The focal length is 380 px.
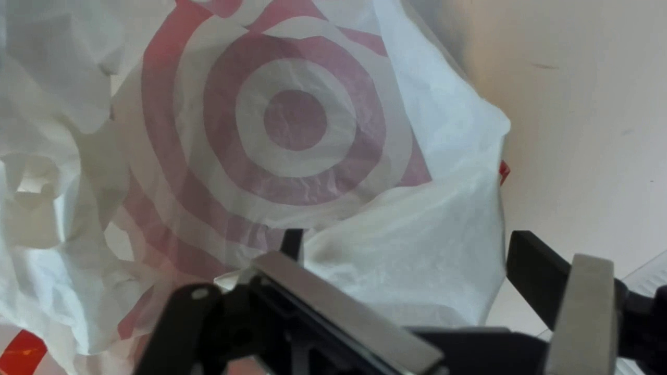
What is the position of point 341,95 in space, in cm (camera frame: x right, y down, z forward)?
(0.4, -6.6, 26.6)

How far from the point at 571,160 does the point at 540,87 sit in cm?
6.0

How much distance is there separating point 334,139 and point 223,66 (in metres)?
0.091

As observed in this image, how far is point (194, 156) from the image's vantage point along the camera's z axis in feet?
0.920

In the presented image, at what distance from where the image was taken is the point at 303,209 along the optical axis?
29.1 cm

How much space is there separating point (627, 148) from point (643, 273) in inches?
4.12

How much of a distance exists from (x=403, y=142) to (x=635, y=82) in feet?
0.527

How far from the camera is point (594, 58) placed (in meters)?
0.256

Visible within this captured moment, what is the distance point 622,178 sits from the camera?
0.924 ft

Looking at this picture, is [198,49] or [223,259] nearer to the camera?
[198,49]

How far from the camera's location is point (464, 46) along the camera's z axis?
0.255 metres

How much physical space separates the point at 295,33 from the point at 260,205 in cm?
12.6

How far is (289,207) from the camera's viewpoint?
0.954 ft

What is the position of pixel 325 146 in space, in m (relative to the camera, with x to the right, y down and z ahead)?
(-0.007, -0.032, 0.278)

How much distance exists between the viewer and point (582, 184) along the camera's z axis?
28.4 centimetres

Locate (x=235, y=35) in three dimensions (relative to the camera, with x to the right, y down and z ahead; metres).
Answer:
(-0.067, -0.103, 0.255)

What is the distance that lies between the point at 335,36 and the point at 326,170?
0.093 metres

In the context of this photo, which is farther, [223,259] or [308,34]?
[223,259]

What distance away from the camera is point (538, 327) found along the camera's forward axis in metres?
0.329

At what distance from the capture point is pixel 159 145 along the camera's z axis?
27.8cm
